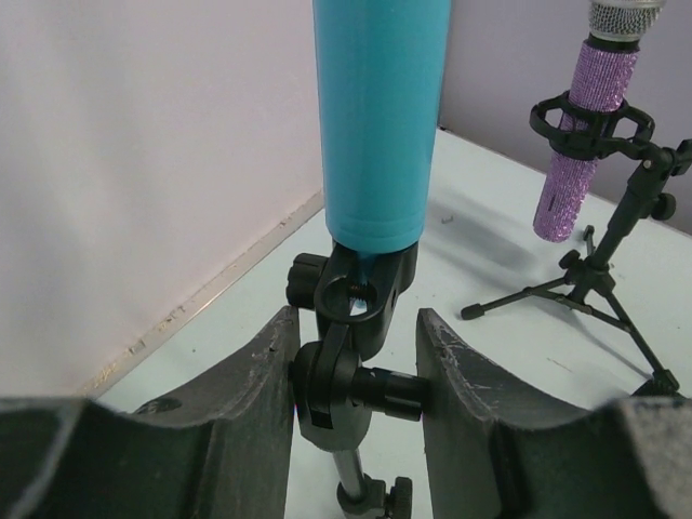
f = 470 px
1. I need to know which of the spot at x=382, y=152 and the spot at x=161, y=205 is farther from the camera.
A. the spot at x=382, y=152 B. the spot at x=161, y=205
B.
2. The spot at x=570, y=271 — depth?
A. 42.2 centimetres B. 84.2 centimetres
A.
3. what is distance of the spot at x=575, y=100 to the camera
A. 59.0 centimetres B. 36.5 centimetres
B.
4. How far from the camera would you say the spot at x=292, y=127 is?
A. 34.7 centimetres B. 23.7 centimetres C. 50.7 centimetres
C.
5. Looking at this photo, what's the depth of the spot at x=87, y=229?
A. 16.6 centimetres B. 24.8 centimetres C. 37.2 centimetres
C.
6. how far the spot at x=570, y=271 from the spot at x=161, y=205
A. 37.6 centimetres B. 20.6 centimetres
A.
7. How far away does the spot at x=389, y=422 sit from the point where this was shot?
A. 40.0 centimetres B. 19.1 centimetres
A.
